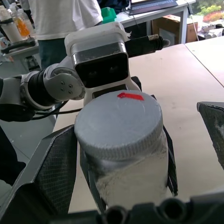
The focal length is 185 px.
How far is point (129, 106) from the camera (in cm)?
9.8
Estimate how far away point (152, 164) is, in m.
0.090
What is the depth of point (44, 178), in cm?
6.4
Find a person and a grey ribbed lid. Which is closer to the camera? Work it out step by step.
Person: pixel (67, 18), depth ≈ 91.3 cm
Grey ribbed lid: pixel (117, 125), depth ≈ 8.9 cm
Compare the depths: 8.9 < 91.3
Closer: grey ribbed lid
